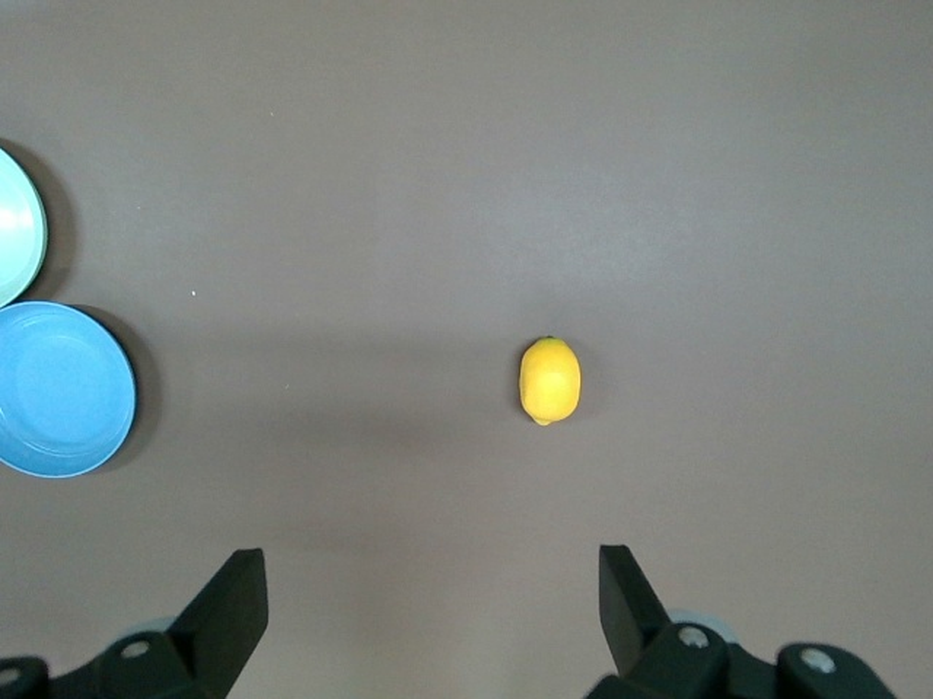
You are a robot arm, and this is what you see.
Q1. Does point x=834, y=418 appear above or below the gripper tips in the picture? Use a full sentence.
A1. In the picture, point x=834, y=418 is above the gripper tips.

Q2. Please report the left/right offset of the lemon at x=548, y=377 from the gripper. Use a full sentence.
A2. The left/right displacement of the lemon at x=548, y=377 relative to the tool tip is 9.2 cm to the right.

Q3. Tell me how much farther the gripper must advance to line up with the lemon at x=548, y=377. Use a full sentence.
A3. Looking down the gripper's axis, the fingertips are behind the lemon at x=548, y=377 by 39.2 cm.

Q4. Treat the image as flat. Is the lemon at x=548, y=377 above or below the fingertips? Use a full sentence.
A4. In the image, the lemon at x=548, y=377 is above the fingertips.

